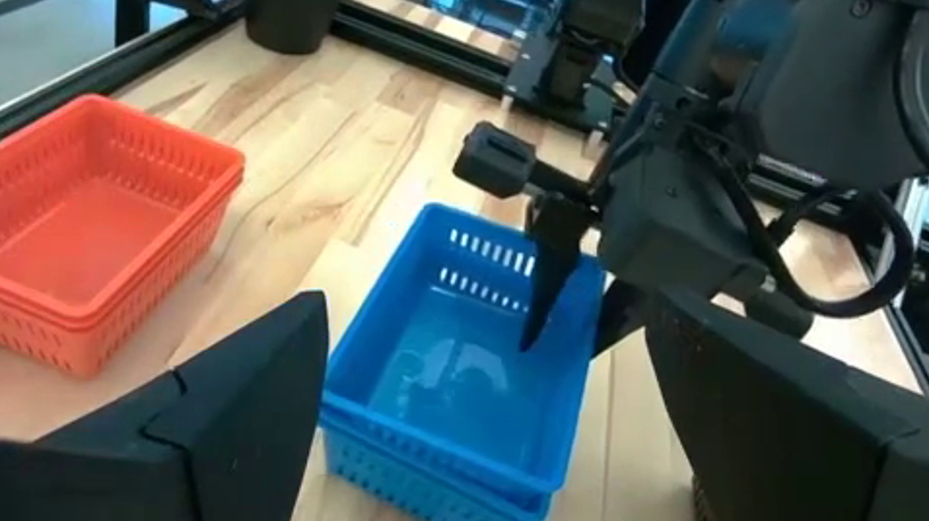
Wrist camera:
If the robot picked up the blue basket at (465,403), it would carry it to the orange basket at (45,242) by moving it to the left in the frame.
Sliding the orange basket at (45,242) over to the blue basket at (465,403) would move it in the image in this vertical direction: down.
